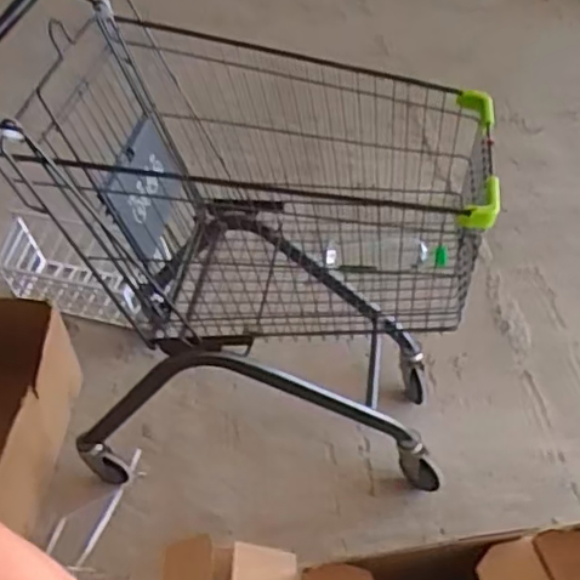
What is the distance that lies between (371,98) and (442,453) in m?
0.769

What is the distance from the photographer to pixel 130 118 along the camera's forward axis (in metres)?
1.261

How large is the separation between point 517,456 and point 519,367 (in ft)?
0.821

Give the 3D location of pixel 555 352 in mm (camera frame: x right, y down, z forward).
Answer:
(614, 144, 1717)

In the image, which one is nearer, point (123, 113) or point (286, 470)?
point (123, 113)

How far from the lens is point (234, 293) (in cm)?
129.5

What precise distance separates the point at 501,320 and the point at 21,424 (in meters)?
1.124

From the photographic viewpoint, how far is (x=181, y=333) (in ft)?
3.994

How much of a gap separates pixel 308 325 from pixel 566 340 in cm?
80.1

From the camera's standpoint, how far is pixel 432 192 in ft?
4.270

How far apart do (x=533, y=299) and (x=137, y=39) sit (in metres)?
1.133

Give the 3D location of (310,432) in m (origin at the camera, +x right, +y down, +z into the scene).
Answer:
(0.043, 0.309, 1.588)

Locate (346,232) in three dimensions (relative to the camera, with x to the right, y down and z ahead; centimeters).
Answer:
(10.1, -10.4, 130.8)

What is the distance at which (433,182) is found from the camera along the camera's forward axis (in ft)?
4.239

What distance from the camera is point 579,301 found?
180.6 centimetres

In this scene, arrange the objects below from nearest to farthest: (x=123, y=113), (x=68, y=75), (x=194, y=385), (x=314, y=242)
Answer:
(x=68, y=75)
(x=123, y=113)
(x=314, y=242)
(x=194, y=385)

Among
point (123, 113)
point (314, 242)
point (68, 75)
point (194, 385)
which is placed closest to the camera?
point (68, 75)

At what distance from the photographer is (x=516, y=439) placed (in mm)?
1557

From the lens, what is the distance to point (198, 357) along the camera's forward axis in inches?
49.31

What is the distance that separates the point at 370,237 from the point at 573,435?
69.2 centimetres

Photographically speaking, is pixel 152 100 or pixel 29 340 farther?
pixel 29 340

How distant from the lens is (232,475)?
153.0 cm

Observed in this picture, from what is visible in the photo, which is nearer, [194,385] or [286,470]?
[286,470]
